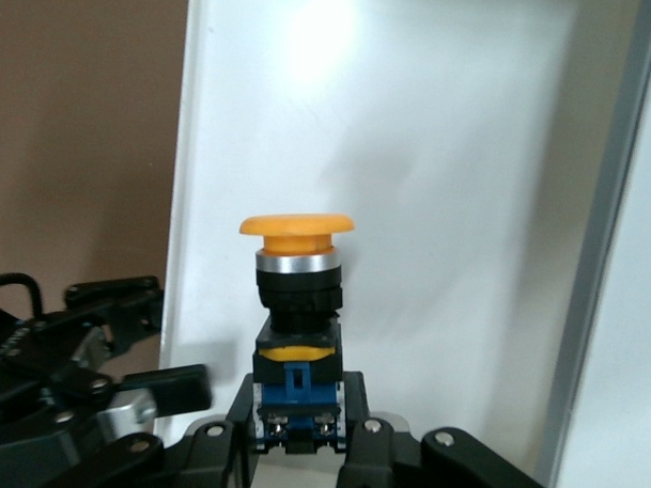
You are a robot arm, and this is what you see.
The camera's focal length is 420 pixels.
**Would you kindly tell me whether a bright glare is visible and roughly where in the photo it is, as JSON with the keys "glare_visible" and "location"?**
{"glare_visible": true, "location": "near the top, around the middle"}

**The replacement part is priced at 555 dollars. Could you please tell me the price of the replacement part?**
555 dollars

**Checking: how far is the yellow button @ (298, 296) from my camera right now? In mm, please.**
127 mm

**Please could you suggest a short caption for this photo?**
Robot gripper holding an orange push button

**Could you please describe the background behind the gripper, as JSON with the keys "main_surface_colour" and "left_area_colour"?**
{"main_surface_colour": "white", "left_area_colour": "brown"}

